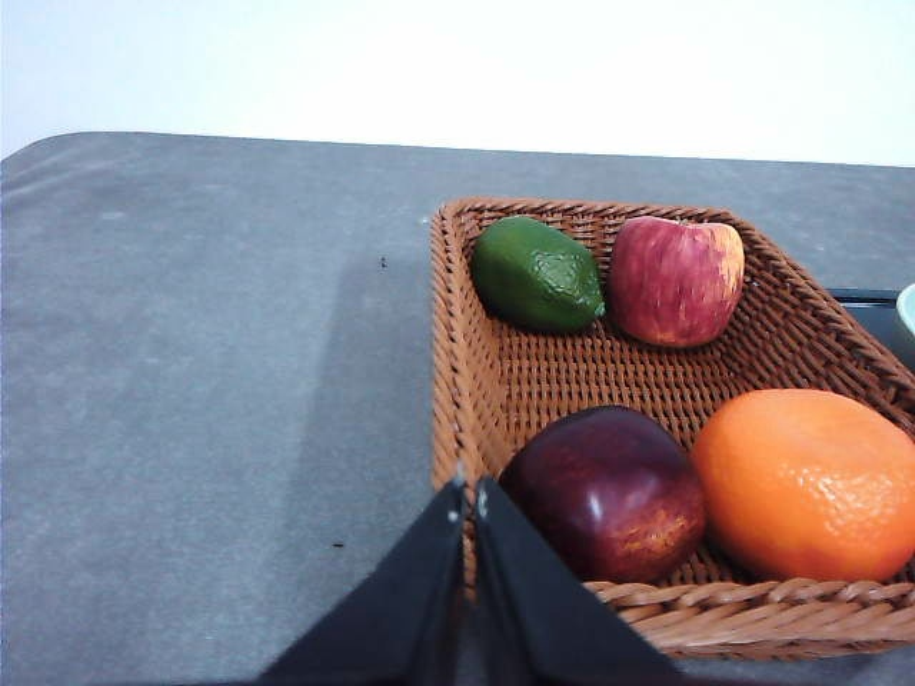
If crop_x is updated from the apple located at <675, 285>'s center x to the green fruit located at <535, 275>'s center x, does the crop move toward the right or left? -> left
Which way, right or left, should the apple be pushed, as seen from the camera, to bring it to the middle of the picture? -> left
